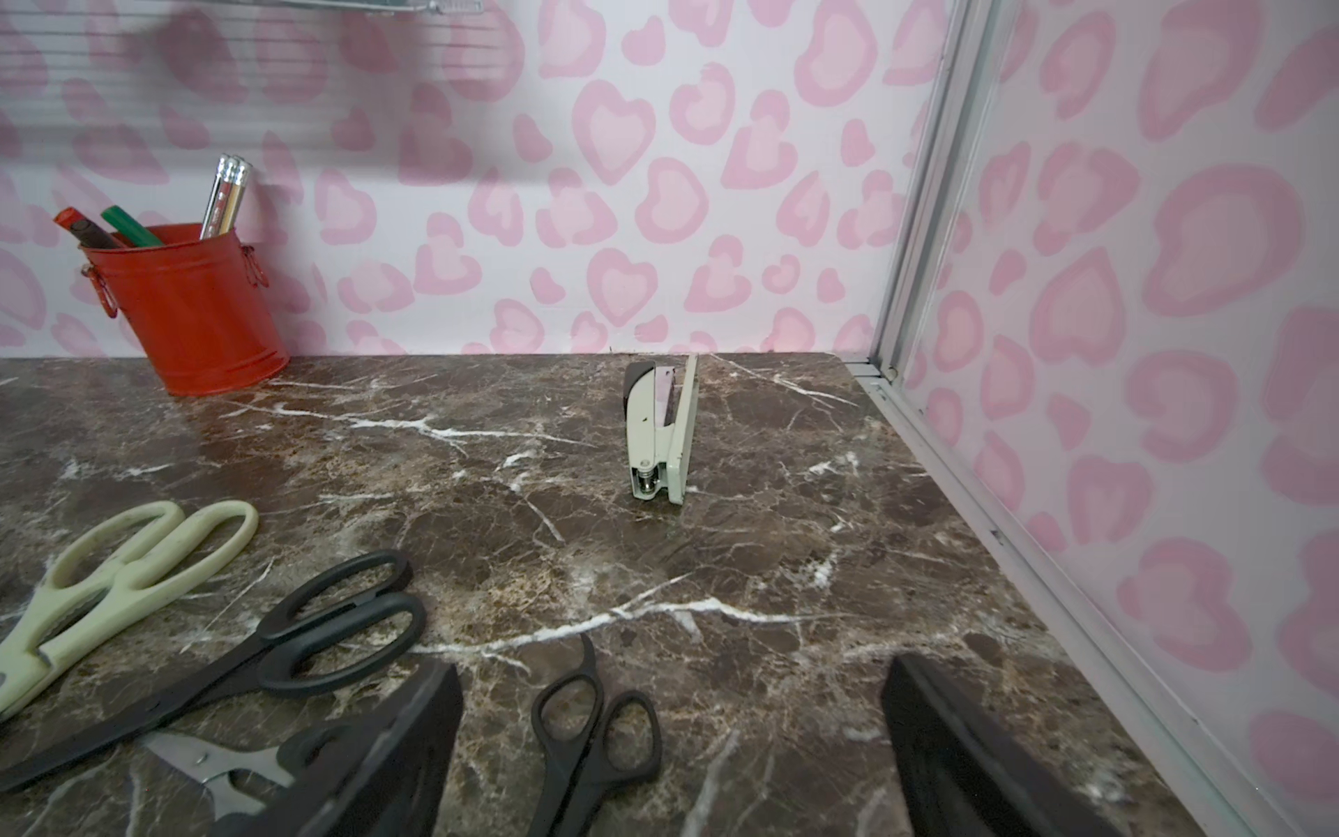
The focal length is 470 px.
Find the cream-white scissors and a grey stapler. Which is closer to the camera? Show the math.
Cream-white scissors: pixel (150, 556), depth ~ 24.7 cm
Grey stapler: pixel (657, 437), depth ~ 31.5 cm
Comparison: 24.7 < 31.5
Answer: cream-white scissors
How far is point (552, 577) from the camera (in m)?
0.254
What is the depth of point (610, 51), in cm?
39.8
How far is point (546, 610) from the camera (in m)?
0.238
